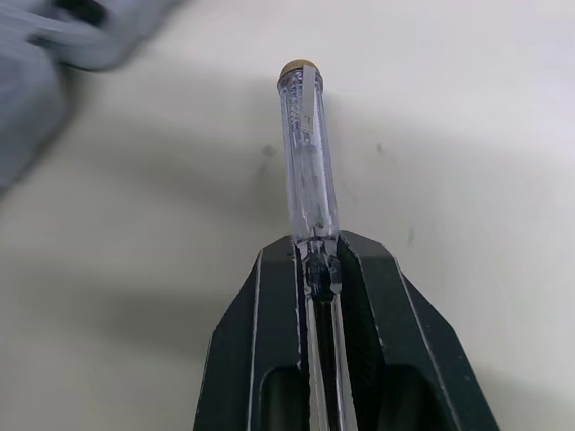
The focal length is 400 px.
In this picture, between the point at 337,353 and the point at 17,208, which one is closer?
the point at 337,353

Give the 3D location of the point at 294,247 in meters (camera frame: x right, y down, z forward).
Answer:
(0.002, 0.007, 0.086)

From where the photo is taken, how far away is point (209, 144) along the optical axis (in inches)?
5.00

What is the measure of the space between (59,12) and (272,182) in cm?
9.9

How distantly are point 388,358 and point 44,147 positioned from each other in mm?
122

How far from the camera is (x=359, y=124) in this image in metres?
0.135

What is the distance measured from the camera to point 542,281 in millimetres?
113

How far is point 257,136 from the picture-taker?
129 mm

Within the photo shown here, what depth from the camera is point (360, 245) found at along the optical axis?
8.3 cm

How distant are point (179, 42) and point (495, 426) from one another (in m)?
0.154

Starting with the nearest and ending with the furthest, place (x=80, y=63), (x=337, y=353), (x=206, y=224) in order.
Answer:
(x=337, y=353) → (x=206, y=224) → (x=80, y=63)

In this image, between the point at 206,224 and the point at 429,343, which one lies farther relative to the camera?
the point at 206,224

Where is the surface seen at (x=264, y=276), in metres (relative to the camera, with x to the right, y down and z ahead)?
(-0.004, 0.011, 0.073)

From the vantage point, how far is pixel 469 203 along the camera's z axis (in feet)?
0.409

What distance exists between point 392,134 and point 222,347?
99mm

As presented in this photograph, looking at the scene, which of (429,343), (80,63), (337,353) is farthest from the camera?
(80,63)

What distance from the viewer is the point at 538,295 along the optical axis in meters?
0.111

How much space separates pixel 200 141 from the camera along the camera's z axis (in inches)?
5.03

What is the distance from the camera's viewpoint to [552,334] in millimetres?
106

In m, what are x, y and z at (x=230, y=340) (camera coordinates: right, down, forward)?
(-0.009, 0.020, 0.062)

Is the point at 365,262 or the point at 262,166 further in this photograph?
the point at 262,166

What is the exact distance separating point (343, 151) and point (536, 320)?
0.240ft

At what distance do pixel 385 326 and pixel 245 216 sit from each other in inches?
2.37
